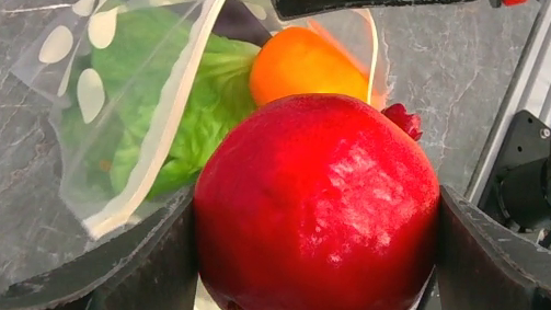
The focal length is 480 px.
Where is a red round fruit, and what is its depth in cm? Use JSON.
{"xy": [316, 219], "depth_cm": 11.1}
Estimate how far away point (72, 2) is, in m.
0.381
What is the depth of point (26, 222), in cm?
32.3
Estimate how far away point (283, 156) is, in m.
0.117
